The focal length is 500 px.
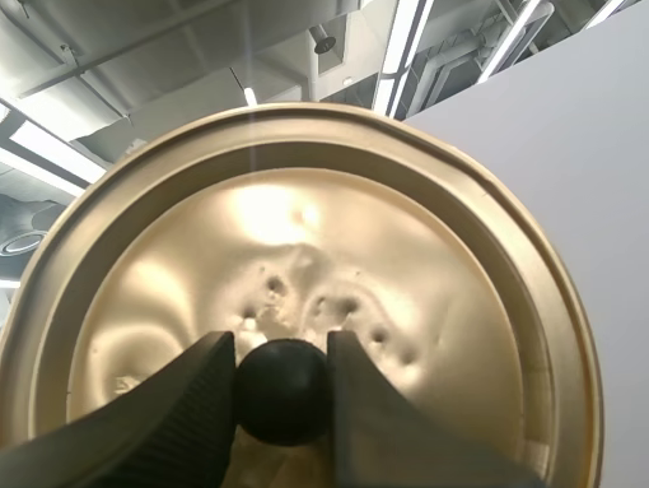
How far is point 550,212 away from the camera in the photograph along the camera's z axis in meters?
0.364

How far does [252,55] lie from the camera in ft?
6.963

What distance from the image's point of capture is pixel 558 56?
37.6cm

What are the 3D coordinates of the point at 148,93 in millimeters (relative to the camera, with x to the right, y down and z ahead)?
(-714, -609, 1988)

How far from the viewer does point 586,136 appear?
0.369 meters

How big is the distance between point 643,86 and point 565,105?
0.215 feet

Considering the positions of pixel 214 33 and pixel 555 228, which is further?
pixel 214 33

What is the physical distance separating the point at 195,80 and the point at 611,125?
1.949 m

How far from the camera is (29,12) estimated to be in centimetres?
140.2

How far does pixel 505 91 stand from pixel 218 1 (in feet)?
5.264

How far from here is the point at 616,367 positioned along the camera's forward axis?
0.354 meters

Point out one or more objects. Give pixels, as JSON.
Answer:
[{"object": "lid", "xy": [428, 308]}]

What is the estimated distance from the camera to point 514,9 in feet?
9.549

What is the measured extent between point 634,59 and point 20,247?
104.13 inches

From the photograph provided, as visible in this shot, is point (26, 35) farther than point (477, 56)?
No

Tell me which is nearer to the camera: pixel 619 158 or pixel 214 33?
pixel 619 158

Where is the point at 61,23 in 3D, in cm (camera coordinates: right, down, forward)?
(-80.1, -67.1, 148.5)

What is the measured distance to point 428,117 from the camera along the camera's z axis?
37.0cm
